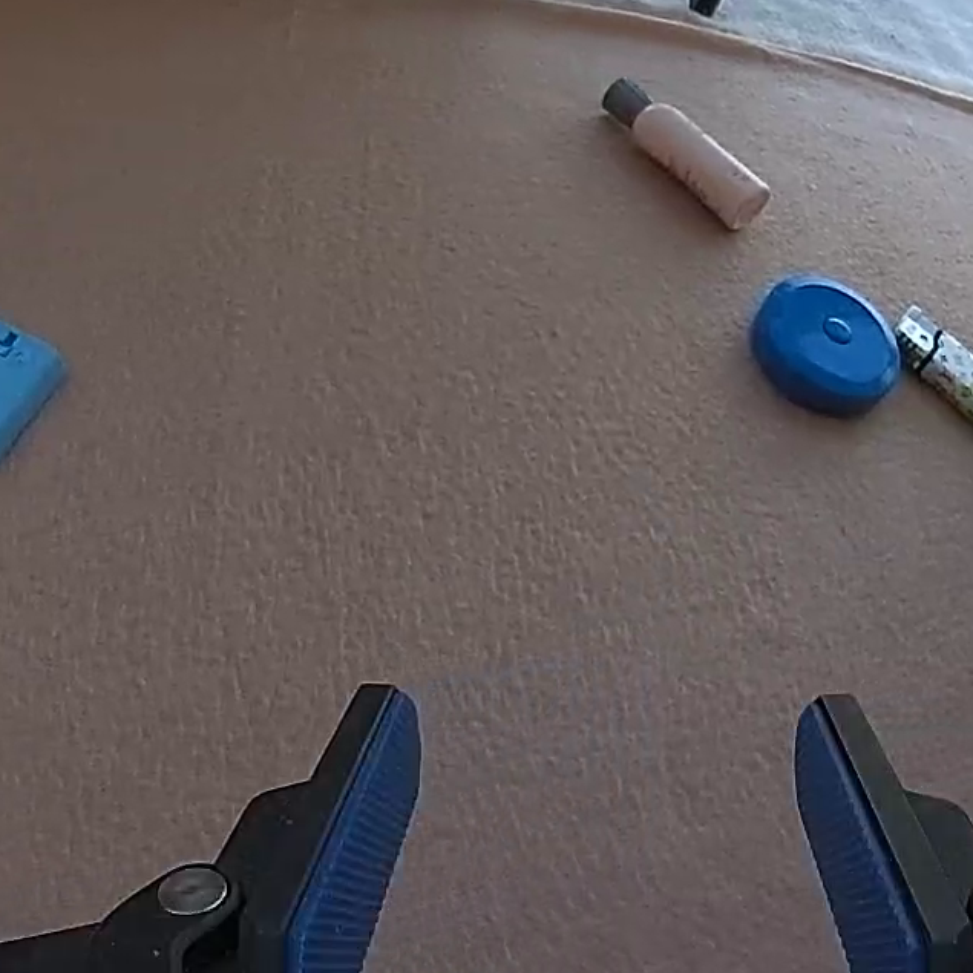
Operator: Horizontal centring check: should the patterned lighter move left or right, with the camera held still?
Robot: Left
Operator: Does the blue cap seen at column 828, row 351 come in wider than 10 cm? Write 1 for yes and 0 for no.
Robot: 0
Operator: In which direction, left or right, would the blue cap seen at column 828, row 351 need to slide to be horizontally centred in this wrist-camera image?
Robot: Left
